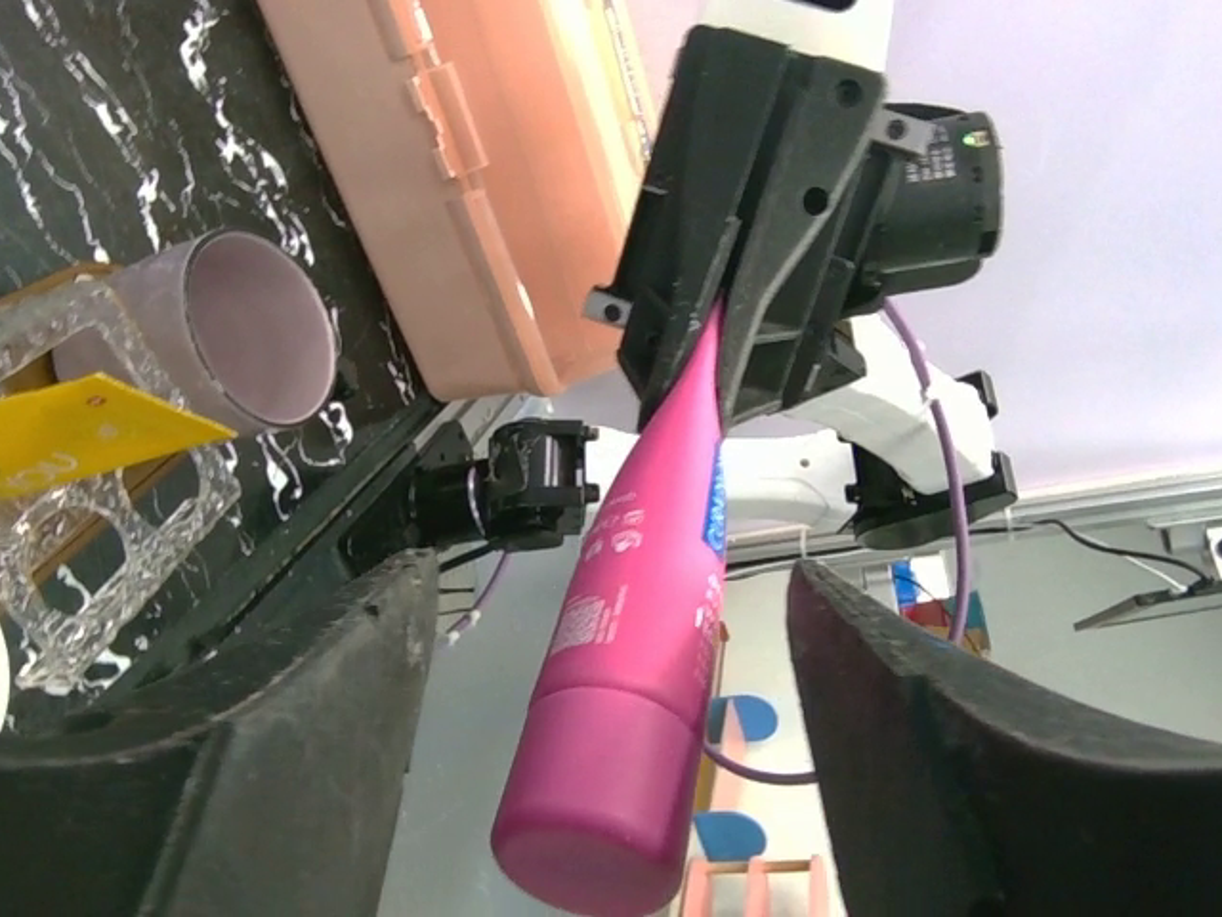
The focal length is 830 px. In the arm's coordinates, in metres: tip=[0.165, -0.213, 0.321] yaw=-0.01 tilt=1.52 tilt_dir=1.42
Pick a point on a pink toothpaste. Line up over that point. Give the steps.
Pink toothpaste: at (587, 839)
Where the gripper would land: (607, 564)
Gap right in the image ≈ -0.017 m
Gap up in the image ≈ -0.048 m
Image right, in the arm's axes = (cos(yaw), sin(yaw)) = (cos(-0.01), sin(-0.01)) = (1.000, -0.010)
Image up, in the arm's axes = (-sin(yaw), cos(yaw)) = (0.010, 1.000)
Move = gap right × image right + gap up × image up = -0.017 × (1.000, -0.010) + (-0.048) × (0.010, 1.000) = (-0.017, -0.048) m
New position = tip + move = (0.165, -0.213) + (-0.017, -0.048) = (0.148, -0.261) m
Distance to move = √((-0.017)² + (-0.048)²) = 0.051 m
Already lined up (within 0.02 m)? 0.051 ≥ 0.02, so no
